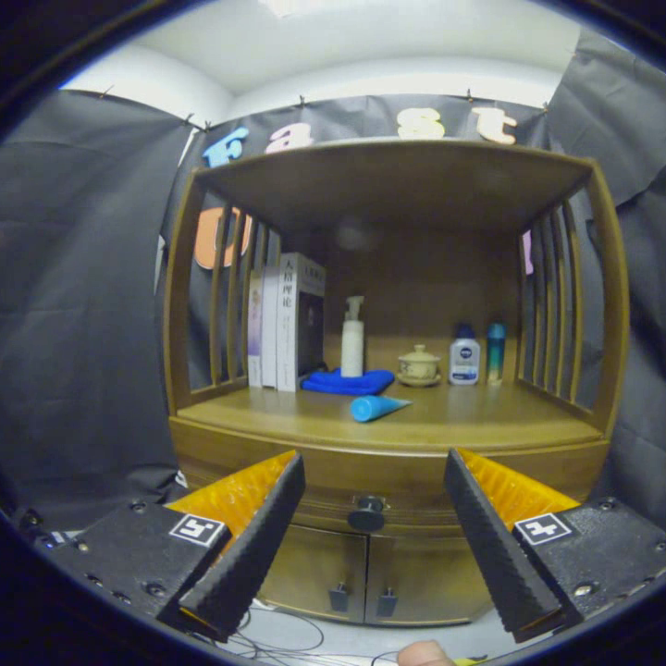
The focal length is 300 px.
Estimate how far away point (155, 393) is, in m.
0.97
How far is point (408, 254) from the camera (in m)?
0.62
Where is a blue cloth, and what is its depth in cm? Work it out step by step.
Location: (326, 382)
Opposite edges: (303, 380), (390, 383)
Span in pixels = √((390 - 303)² + (383 - 380)²) = 87 px
Real span ≈ 15.7 cm
Depth = focal length · real span / span in pixels = 300 · 15.7 / 87 = 54.1 cm
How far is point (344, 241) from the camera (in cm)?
64.0
